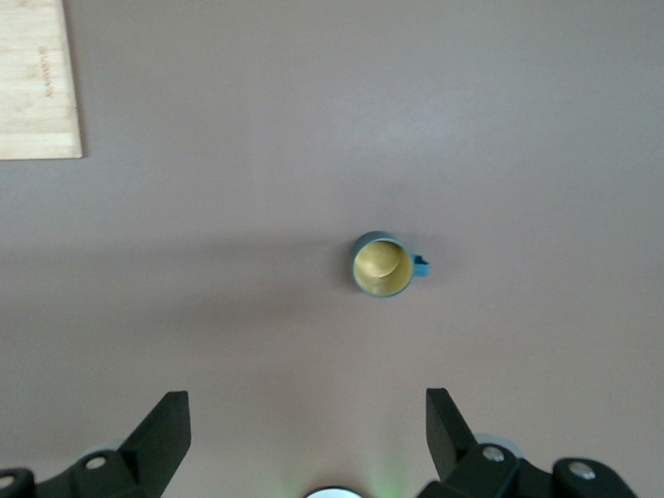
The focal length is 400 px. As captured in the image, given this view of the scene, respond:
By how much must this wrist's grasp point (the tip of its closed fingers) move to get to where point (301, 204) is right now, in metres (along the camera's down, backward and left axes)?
(-0.129, -0.446, 0.040)

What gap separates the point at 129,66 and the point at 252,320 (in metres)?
0.420

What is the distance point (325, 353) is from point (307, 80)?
0.420m

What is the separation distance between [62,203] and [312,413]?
0.522m

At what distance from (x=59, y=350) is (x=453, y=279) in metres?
0.658

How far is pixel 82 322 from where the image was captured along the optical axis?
2.147 ft

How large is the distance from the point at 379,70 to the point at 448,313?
1.255ft

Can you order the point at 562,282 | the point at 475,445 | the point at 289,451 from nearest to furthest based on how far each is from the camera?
the point at 475,445 < the point at 562,282 < the point at 289,451

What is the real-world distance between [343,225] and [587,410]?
1.670ft

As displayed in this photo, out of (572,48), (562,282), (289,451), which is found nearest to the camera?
(572,48)

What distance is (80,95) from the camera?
0.588 m

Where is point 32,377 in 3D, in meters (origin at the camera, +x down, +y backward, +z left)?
(0.215, -0.675, 0.513)

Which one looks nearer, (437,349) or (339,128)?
(339,128)

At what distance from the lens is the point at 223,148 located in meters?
0.598

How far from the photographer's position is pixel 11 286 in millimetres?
646

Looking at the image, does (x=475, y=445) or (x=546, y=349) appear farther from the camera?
(x=546, y=349)

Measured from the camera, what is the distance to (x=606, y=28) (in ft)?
1.813

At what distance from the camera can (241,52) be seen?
572 millimetres

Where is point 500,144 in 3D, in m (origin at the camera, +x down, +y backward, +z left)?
(-0.155, -0.586, -0.243)

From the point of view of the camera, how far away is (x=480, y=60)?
56.5cm

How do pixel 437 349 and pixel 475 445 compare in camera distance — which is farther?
pixel 437 349

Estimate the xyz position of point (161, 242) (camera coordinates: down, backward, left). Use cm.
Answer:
(-1.3, -62.6, 27.1)

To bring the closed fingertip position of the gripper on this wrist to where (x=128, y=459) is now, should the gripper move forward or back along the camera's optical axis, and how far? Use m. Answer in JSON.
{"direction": "back", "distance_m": 0.051}

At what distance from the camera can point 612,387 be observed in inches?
25.65

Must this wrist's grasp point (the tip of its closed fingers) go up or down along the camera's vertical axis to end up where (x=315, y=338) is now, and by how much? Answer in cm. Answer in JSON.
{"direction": "down", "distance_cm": 8.3}

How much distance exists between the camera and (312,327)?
646 millimetres

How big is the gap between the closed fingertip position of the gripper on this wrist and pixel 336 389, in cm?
53.0
